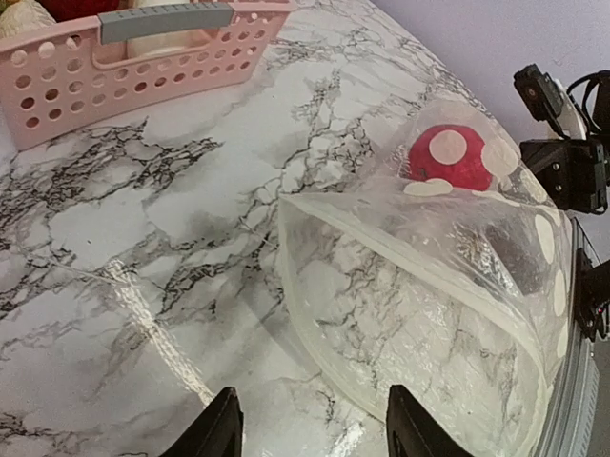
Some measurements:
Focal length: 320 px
Operator: Tell me the distance from the viewpoint to point column 438, row 389. In meters, please. No need to be exact.
Robot: 0.19 metres
Operator: At what distance from the camera does point column 97, row 165 appear, in meters? No need to be exact.
Robot: 0.16 metres
Operator: Depth estimate for point column 268, row 302, please. In meters, please. No need to be exact.
Robot: 0.17 metres
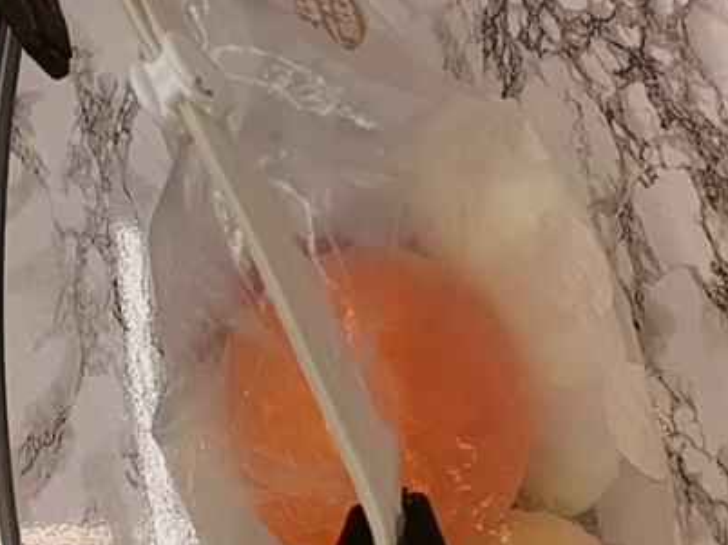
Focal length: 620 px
Operator: Tell me the distance from the viewpoint to point column 22, row 283. In meters, please. No need to be exact.
Robot: 0.31 metres
Operator: At what distance from the camera does point column 89, row 252 appear, in meters? No need to be exact.
Robot: 0.31 metres
Operator: Depth estimate for point column 426, row 6, please. In meters, please. No need to be exact.
Robot: 0.35 metres
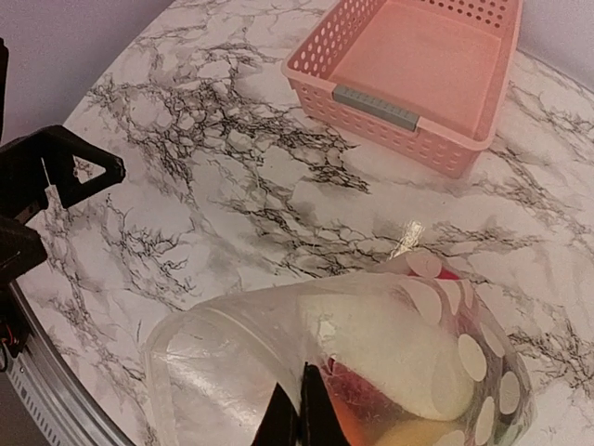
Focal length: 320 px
Operator: Tell me the distance from the viewpoint to point column 135, row 392. In meters, please. No need to be exact.
Robot: 0.30 metres
Operator: At what distance from the camera does point column 551, row 234 appear, in meters? No need to be exact.
Robot: 0.26 metres
Operator: Depth estimate for point column 204, row 271, please. In meters, please. No need to be exact.
Robot: 0.33 metres
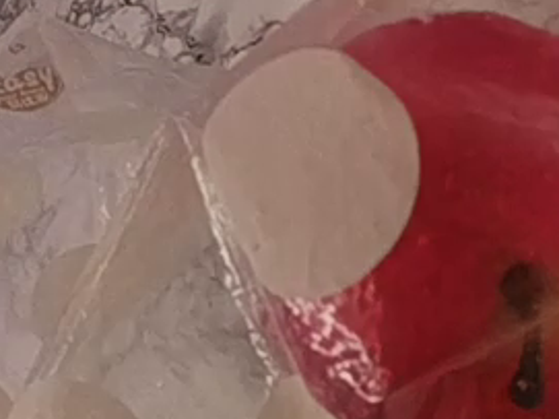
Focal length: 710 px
Operator: Tell me the distance from the viewpoint to point column 489, row 298. In meters, please. No need to be exact.
Robot: 0.08 metres
Operator: At what distance from the camera does point column 504, row 296 appear, in meters? No need to be exact.
Robot: 0.08 metres
Operator: Depth estimate for point column 370, row 401, please. In meters, please. No need to be exact.
Robot: 0.08 metres
